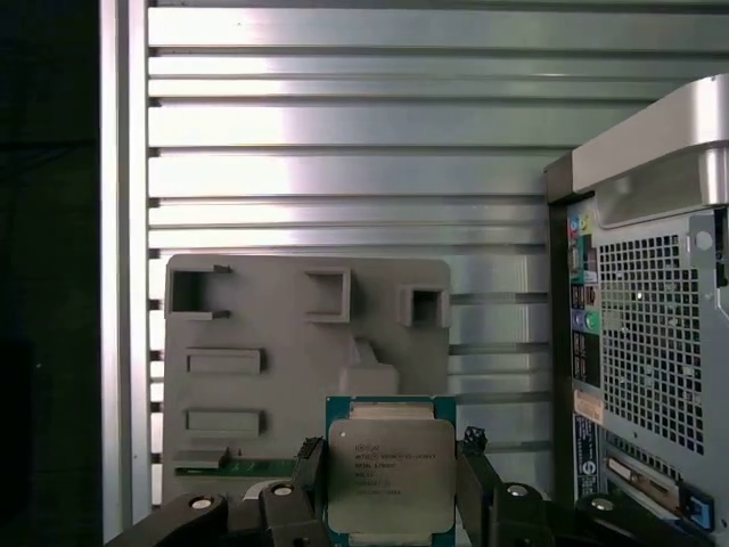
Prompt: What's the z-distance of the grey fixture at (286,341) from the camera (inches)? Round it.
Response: About 14 in.

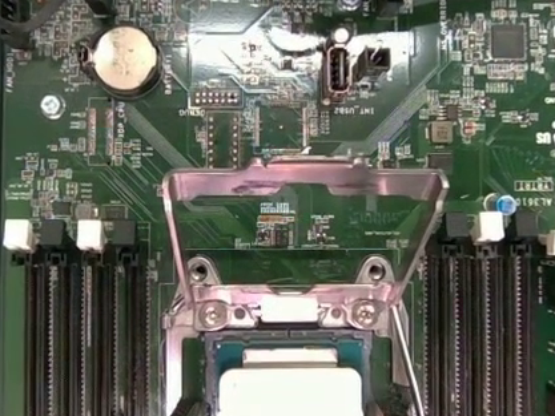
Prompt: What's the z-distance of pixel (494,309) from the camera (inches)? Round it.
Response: About 7 in.

